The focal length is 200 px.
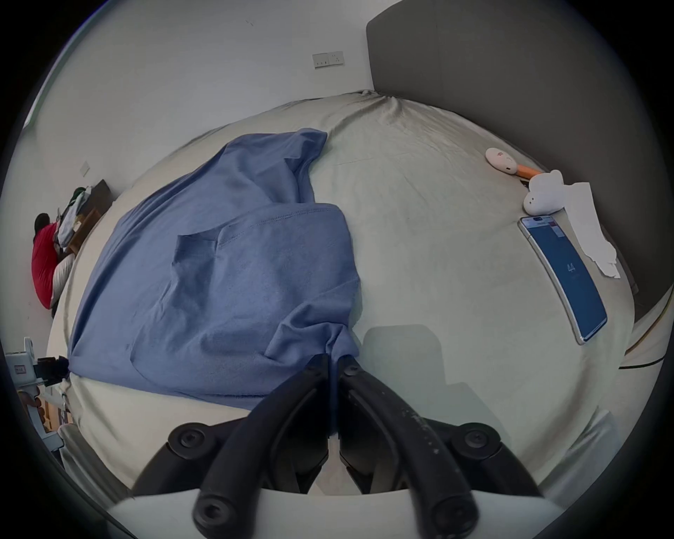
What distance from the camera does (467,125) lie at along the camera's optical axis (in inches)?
13.76

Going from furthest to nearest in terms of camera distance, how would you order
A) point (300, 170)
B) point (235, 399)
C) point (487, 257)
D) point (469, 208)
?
point (300, 170) → point (469, 208) → point (487, 257) → point (235, 399)

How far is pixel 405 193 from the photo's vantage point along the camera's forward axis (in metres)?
0.198

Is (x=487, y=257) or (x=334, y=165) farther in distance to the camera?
(x=334, y=165)

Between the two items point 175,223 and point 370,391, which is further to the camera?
point 175,223

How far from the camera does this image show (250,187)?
226 mm

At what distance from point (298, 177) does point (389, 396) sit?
24.3 centimetres

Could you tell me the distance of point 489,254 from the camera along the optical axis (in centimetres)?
14.2

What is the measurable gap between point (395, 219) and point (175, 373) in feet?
0.739

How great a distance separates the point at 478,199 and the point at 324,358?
0.226 m

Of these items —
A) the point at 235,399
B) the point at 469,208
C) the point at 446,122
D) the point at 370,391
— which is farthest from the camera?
the point at 446,122

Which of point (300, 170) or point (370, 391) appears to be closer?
point (370, 391)

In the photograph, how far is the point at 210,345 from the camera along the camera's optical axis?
0.108 meters

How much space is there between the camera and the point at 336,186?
0.724 feet

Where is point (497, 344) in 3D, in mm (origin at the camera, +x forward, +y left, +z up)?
(102, -111, -51)

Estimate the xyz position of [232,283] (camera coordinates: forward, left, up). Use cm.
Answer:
(14.7, 8.5, -1.1)

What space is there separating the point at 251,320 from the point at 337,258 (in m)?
0.077

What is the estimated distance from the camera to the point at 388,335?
12.1cm

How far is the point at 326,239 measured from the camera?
0.160m

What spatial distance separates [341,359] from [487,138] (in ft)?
1.704

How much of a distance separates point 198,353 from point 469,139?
1.706 feet

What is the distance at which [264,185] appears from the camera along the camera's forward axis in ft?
0.714

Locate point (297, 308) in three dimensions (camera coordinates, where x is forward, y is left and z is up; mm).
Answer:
(118, 24, -23)
